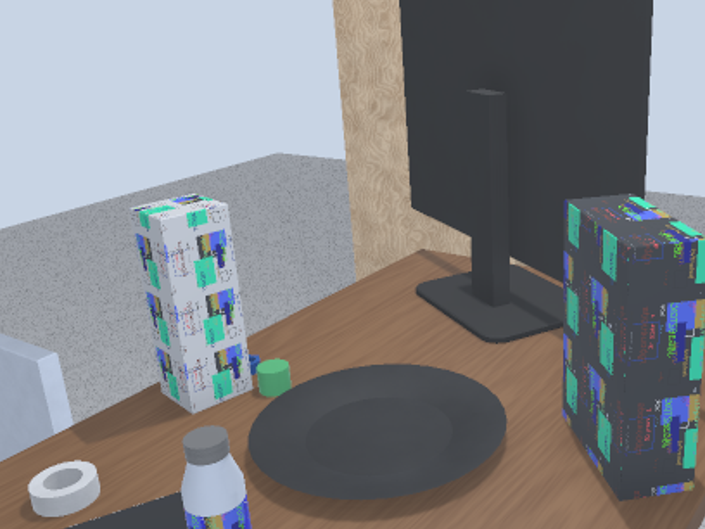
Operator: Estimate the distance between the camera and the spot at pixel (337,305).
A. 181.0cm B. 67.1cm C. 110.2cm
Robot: C. 110.2cm
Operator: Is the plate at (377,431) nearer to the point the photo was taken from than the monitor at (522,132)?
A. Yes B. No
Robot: A. Yes
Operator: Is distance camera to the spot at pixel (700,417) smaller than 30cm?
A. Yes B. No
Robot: B. No
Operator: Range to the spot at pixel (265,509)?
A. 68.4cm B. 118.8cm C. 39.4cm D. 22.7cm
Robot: A. 68.4cm
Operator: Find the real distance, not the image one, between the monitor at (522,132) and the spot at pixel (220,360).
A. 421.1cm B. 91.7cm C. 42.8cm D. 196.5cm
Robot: C. 42.8cm
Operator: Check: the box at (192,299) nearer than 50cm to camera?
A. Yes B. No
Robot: B. No
